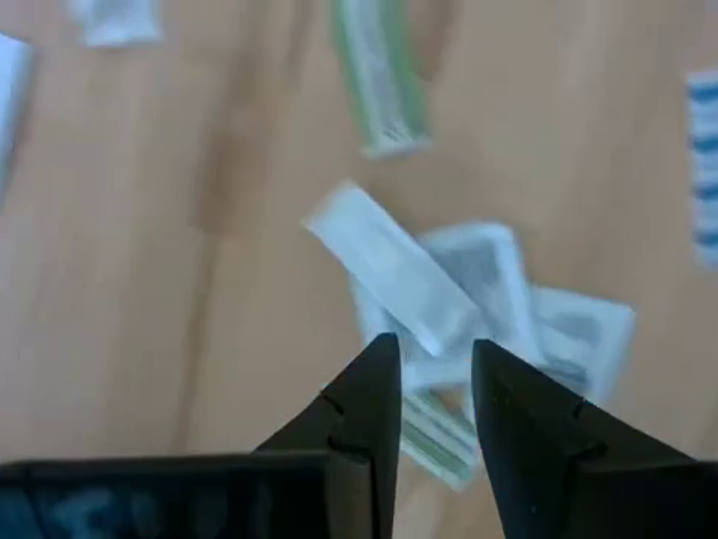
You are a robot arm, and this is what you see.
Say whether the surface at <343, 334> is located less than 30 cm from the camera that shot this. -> Yes
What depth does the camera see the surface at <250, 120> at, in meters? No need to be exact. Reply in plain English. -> Seen from the camera, the surface at <250, 120> lies at a depth of 0.16 m.
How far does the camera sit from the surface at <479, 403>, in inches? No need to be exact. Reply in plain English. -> The surface at <479, 403> has a depth from the camera of 4 in.
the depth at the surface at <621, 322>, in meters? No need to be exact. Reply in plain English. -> The surface at <621, 322> appears at a camera distance of 0.16 m.
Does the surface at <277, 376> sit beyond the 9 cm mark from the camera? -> Yes
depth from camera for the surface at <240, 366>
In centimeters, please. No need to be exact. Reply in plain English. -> The camera is separated from the surface at <240, 366> by 17 cm.
